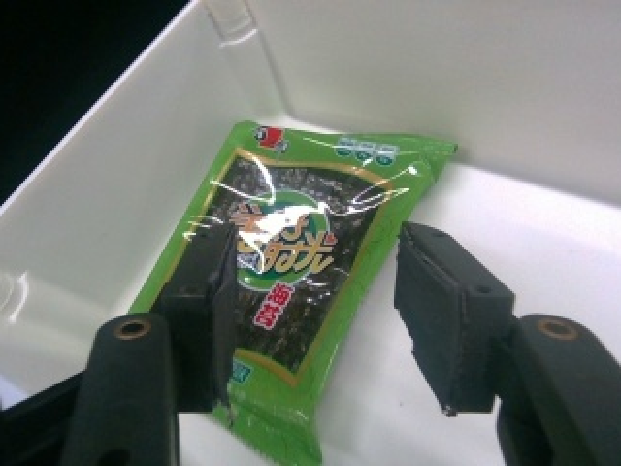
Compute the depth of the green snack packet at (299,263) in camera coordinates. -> 7.1 inches
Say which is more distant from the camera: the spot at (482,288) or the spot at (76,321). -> the spot at (76,321)
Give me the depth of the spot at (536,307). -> 6.3 inches
